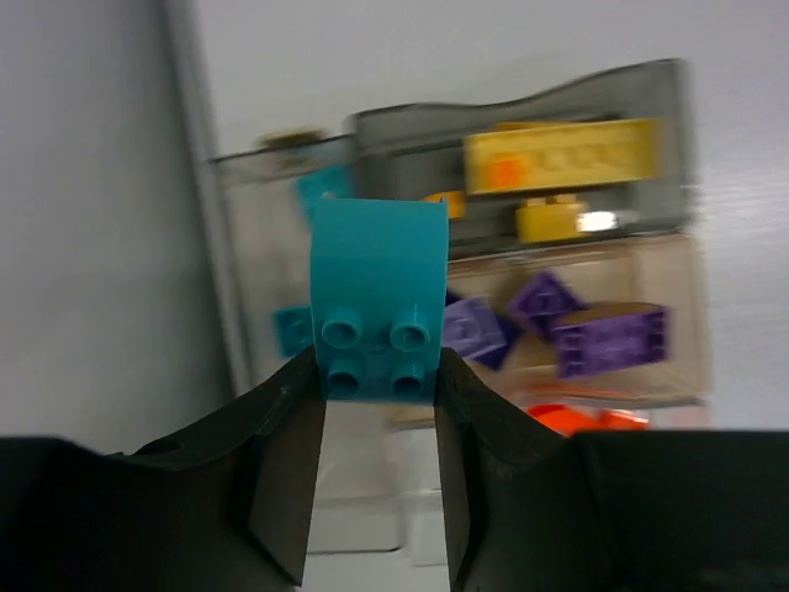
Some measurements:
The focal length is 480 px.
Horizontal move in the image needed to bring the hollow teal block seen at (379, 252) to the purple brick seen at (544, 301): right.
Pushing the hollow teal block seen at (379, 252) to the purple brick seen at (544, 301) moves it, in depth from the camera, farther
